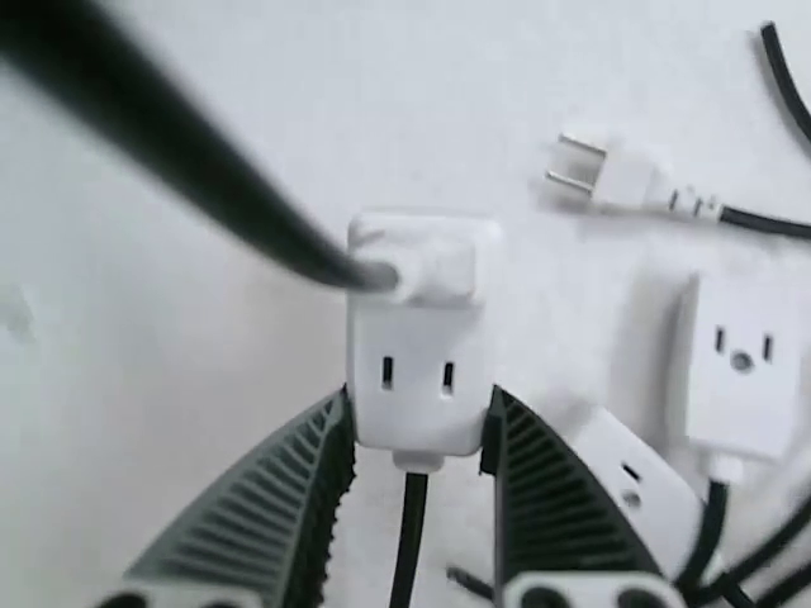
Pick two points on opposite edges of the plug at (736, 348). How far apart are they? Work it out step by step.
Physical span ≈ 5.7 cm
Edges: (723, 479), (744, 276)
Apparent span = √((744 − 723)² + (479 − 276)²) = 204 px
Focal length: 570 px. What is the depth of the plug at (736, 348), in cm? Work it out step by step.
Distance = focal length × physical span / apparent span = 570 × 5.7 / 204 = 15.9 cm
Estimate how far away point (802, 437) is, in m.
0.173
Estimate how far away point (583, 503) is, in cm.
9.3
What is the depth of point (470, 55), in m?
0.199
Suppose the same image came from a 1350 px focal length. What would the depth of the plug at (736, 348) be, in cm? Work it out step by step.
Distance = focal length × physical span / apparent span = 1350 × 5.7 / 204 = 37.7 cm
